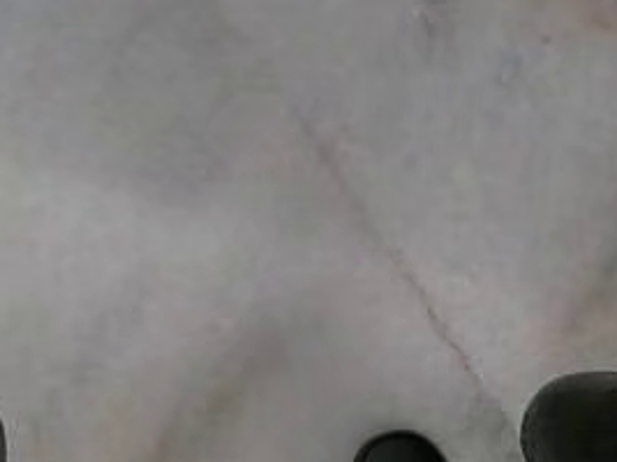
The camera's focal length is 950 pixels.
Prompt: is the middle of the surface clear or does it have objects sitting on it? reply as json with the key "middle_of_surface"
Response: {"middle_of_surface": "clear"}

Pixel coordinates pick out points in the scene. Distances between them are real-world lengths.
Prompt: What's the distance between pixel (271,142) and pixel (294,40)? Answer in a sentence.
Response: That's roughly 2.7 inches.

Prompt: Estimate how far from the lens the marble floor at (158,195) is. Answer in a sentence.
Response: I'd say 25.5 inches.

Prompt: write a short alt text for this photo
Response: a blurry close view of a pale grey, marble-like surface with a thin reddish-brown line running diagonally and dark rounded shapes at the bottom edge.

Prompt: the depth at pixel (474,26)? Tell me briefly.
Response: 26.1 inches from the camera.

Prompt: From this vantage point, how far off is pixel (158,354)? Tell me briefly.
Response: 25.0 inches or so.

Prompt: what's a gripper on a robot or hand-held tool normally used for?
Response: it's used to grab, hold and move things.

